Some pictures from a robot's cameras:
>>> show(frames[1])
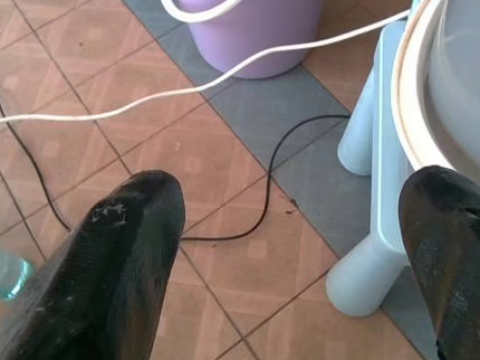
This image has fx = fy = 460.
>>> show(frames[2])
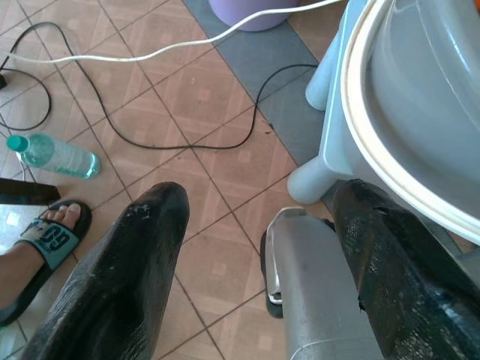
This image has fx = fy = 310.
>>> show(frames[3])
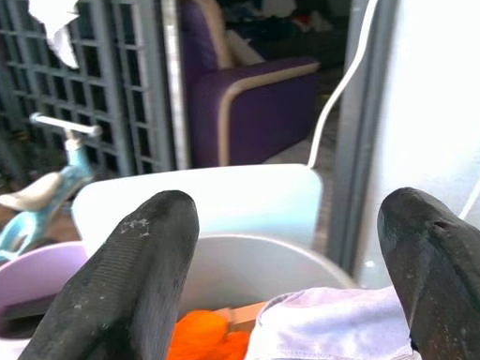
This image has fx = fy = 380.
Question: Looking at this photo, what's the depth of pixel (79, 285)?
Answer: 6.3 cm

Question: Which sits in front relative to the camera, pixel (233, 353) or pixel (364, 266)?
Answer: pixel (233, 353)

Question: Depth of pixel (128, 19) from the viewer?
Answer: 121.3 cm

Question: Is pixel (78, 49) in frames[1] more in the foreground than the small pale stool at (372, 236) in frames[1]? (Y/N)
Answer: N

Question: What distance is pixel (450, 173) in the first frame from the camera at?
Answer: 8.7 cm

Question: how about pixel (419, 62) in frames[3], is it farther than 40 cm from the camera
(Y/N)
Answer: Y

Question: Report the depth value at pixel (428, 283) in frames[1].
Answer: 8.6 cm

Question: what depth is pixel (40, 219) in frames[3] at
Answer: 126.7 cm

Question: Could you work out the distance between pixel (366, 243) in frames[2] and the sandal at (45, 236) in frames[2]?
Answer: 77.2 cm

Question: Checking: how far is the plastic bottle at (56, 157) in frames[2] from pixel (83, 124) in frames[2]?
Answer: 19.4 cm

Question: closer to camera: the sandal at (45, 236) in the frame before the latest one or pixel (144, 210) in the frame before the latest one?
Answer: pixel (144, 210) in the frame before the latest one

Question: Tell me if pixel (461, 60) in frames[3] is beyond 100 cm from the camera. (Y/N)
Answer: N

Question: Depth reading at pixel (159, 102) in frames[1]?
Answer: 85.8 cm

